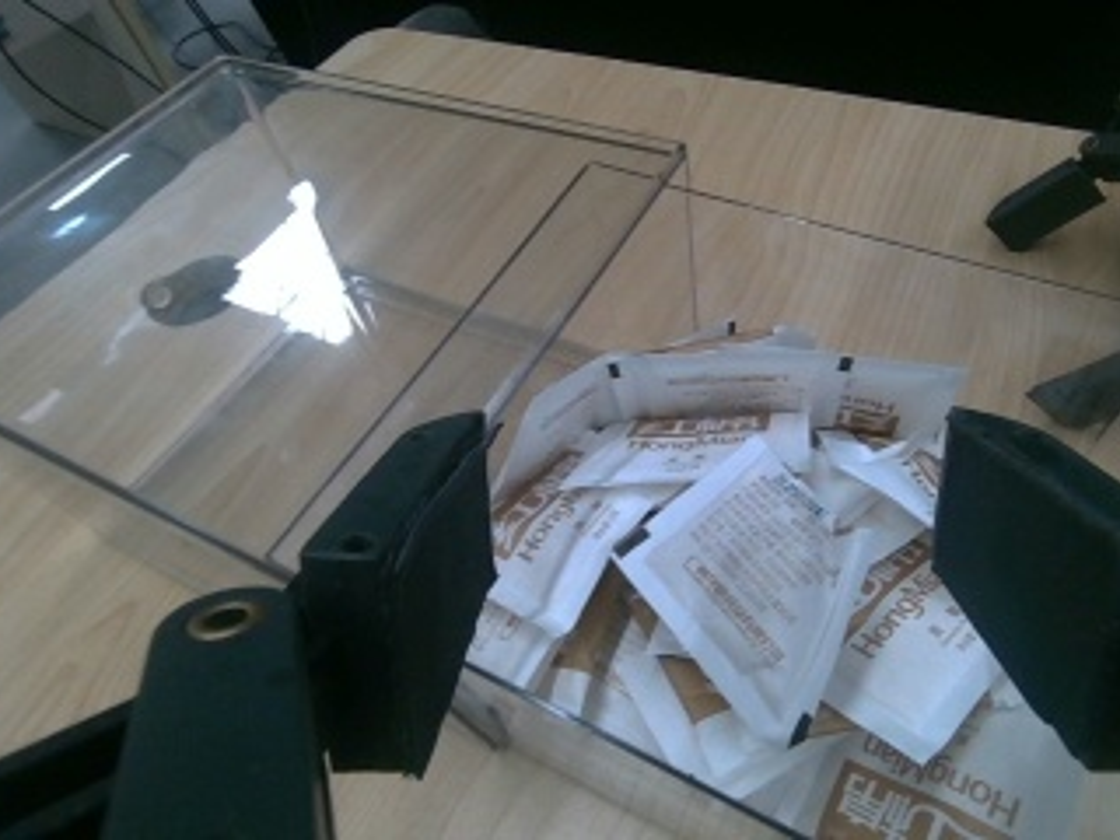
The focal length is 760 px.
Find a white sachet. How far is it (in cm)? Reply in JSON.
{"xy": [743, 575], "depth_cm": 17.6}
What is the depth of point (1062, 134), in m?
0.377
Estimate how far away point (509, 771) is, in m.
0.225
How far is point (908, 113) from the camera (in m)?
0.398
